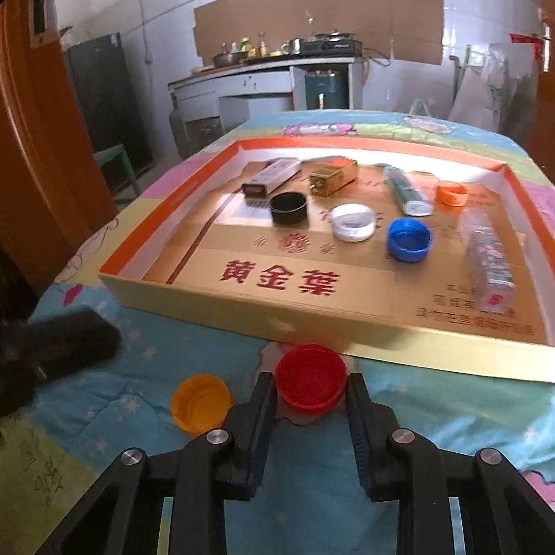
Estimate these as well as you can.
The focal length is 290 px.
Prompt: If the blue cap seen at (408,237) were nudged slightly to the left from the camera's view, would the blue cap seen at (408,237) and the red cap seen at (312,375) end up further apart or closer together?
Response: closer together

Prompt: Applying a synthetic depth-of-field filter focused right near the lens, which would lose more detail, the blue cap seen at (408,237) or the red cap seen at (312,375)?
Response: the blue cap

